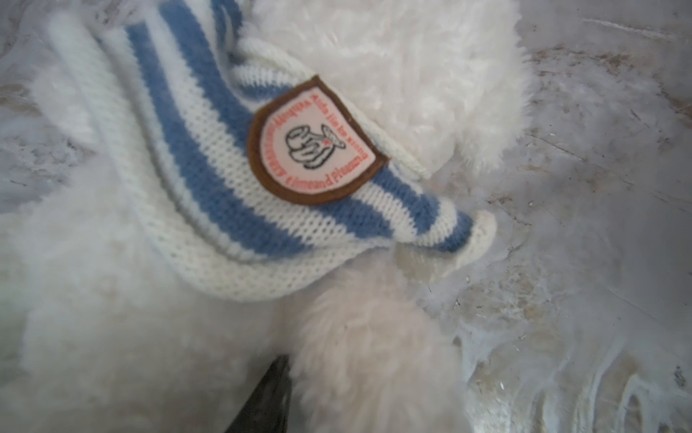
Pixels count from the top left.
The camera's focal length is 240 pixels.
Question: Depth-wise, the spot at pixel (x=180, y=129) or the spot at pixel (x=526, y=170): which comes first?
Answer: The spot at pixel (x=180, y=129)

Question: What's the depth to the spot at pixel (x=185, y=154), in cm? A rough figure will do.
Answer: 6 cm

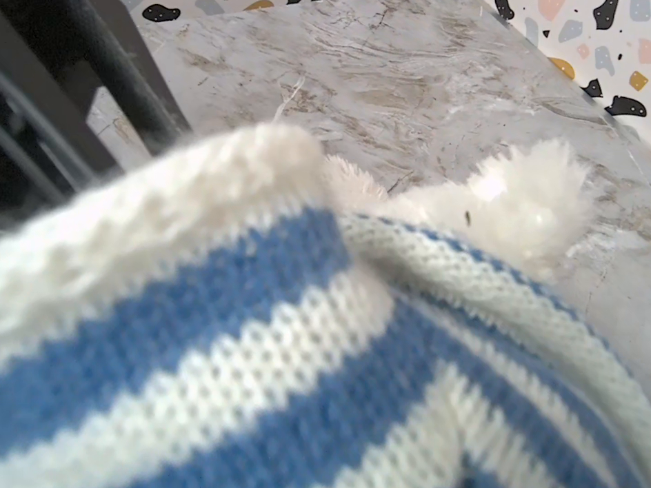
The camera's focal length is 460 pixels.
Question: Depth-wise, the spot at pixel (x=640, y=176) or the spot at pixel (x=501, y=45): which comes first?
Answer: The spot at pixel (x=640, y=176)

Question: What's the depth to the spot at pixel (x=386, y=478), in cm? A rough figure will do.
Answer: 7 cm

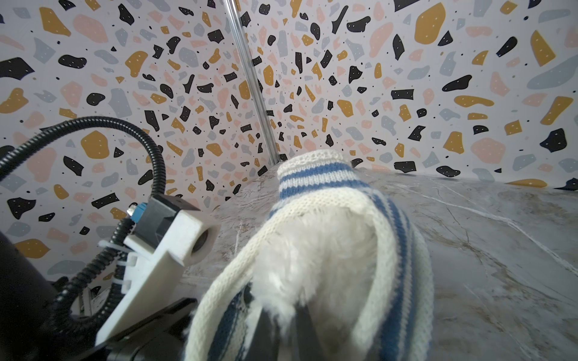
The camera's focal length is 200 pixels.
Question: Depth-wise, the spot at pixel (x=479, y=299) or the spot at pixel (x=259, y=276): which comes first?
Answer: The spot at pixel (x=259, y=276)

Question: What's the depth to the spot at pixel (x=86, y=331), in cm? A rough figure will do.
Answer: 14 cm

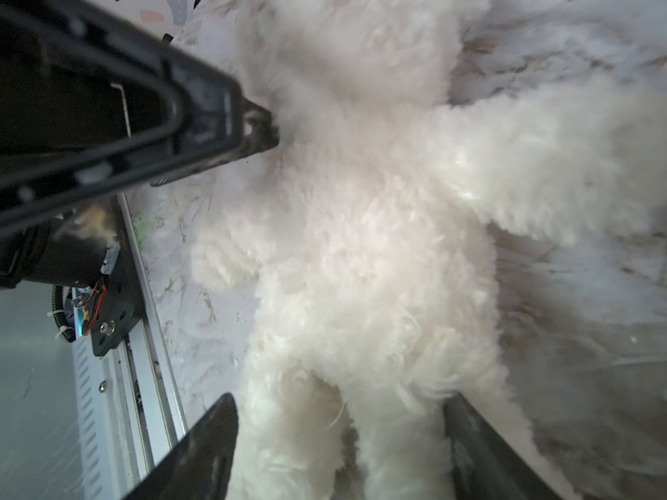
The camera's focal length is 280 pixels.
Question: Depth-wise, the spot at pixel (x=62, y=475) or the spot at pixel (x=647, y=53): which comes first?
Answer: The spot at pixel (x=647, y=53)

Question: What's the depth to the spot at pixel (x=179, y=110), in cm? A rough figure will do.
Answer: 6 cm

